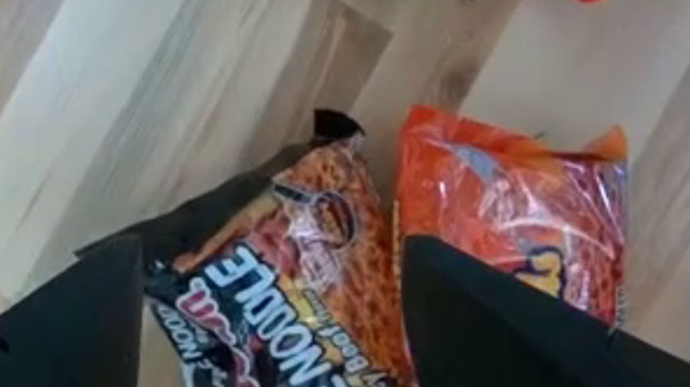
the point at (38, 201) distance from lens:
0.307 m
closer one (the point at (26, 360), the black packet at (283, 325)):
the point at (26, 360)
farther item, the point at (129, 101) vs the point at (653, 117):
the point at (653, 117)
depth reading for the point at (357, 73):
0.340 m
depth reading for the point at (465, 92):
0.355 m
